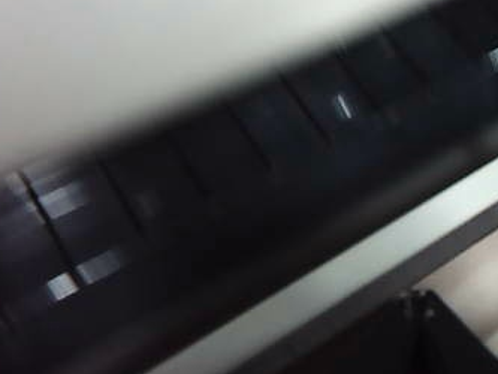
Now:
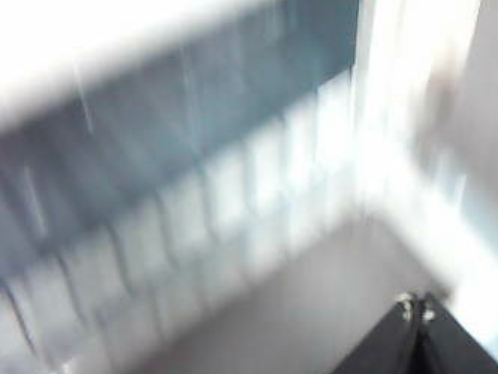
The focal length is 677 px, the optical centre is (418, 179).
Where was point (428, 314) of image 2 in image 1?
on the gripper
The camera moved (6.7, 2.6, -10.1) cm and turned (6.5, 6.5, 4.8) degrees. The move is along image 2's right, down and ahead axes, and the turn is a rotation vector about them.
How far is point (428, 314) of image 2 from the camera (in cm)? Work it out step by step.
Match in image 1: it moves with the camera, so can't triangulate
Depth by eye ≈ 11.8 cm
